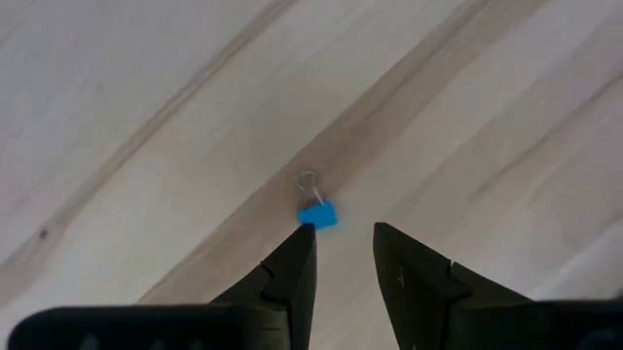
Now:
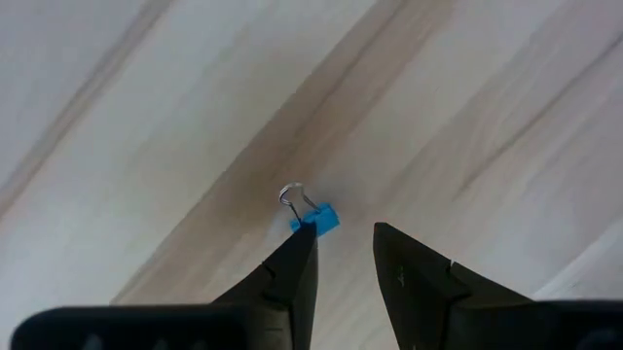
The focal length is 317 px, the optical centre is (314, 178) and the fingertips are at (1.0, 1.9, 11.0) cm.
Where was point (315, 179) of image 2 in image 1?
[351, 182]
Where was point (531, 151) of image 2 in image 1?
[534, 168]
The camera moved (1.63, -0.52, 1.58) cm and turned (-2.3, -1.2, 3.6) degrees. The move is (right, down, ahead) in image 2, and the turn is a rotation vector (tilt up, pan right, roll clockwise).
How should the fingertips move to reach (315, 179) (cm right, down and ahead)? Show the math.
Same point in image 1: (351, 182)
Lens distortion: small
Without the rotation = (351, 182) rotated by (2.3, 1.2, -3.6) degrees = (358, 167)
Shift in x = 358 - 315 = 43 px
Pixels from centre = 358 - 314 = 44 px
Depth = (focal length · move right - pixels from centre · move ahead) / shift = (317 · 1.63 - 44 · 1.58) / 43 = (516.71 - 69.52) / 43 = 447.19 / 43 = 10.4 cm
Right of the camera = (x - centre x) · depth / focal length = (315 - 314) · 10.4 / 317 = 0.0 cm
Down from the camera = (y - centre y) · depth / focal length = (179 - 178) · 10.4 / 317 = 0.0 cm
Offset = (right, down, depth) - fingertips = (0.0, 0.0, 10.4) - (1.0, 1.9, 11.0) = (-1.0, -1.9, -0.6) cm
Between the fingers? no
